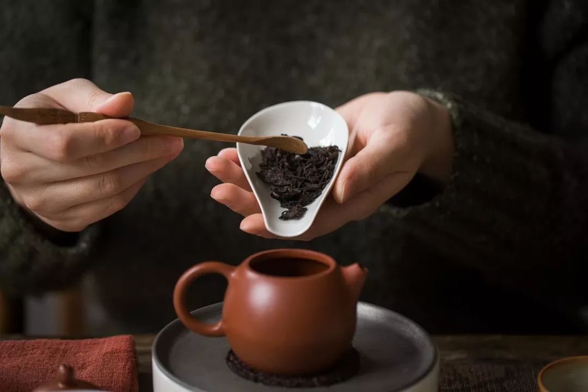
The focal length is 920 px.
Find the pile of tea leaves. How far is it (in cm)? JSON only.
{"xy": [298, 176], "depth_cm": 73.1}
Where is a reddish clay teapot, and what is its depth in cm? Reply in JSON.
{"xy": [283, 309], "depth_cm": 55.6}
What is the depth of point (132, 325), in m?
0.999
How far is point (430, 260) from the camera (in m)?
0.930
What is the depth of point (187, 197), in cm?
91.5
